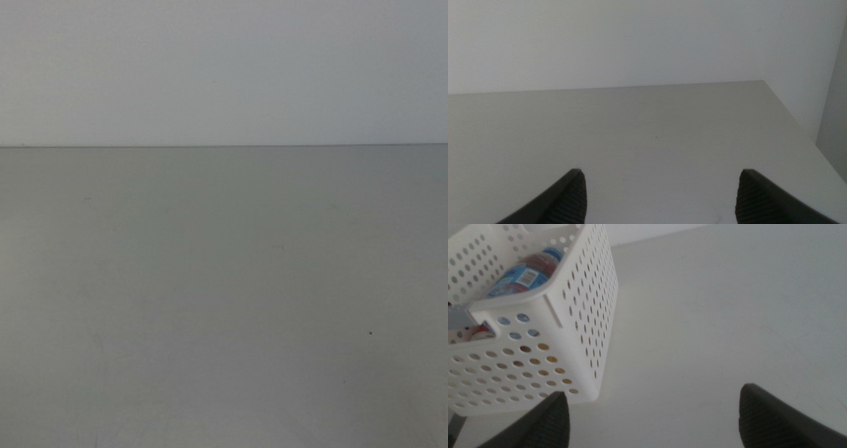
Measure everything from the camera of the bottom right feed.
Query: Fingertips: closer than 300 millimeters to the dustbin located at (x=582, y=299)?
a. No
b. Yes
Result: b
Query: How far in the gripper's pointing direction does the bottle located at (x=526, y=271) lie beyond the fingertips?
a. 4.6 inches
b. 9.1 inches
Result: b
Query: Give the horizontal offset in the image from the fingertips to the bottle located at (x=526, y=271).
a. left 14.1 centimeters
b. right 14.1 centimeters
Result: a
